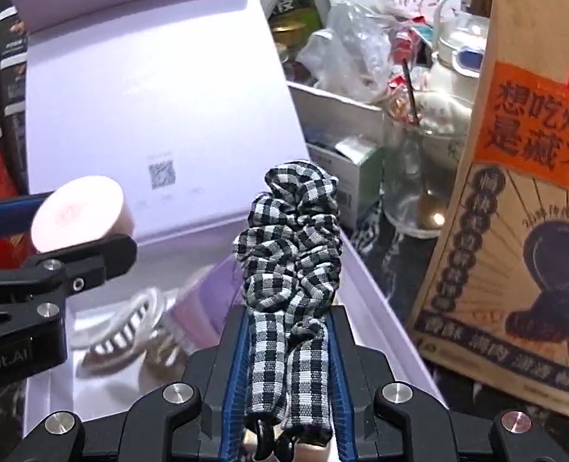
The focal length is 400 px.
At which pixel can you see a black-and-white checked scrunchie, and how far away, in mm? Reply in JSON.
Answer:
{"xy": [289, 236], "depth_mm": 125}

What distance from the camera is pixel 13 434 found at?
21.5 centimetres

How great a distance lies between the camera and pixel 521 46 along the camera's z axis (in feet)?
0.373

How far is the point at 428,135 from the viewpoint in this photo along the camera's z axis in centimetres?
33.8

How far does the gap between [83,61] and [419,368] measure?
0.339 meters

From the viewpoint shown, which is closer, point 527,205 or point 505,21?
point 505,21

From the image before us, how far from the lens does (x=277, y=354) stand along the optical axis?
4.14 inches

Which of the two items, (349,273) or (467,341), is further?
(349,273)

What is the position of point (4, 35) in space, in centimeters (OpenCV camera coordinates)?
(-28.2, -19.1, 28.7)

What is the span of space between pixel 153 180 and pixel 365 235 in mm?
188

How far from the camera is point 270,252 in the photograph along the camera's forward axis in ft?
0.404

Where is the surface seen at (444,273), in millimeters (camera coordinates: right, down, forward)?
(86, 23, 201)

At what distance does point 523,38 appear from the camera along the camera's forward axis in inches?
4.38

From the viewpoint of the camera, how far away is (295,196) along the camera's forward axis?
0.430 feet

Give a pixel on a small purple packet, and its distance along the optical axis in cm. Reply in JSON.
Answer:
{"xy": [199, 307], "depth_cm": 23.1}

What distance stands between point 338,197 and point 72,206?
0.230m

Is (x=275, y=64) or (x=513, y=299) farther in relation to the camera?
(x=275, y=64)

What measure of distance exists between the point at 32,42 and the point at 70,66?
60 millimetres

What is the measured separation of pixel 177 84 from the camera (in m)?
0.292
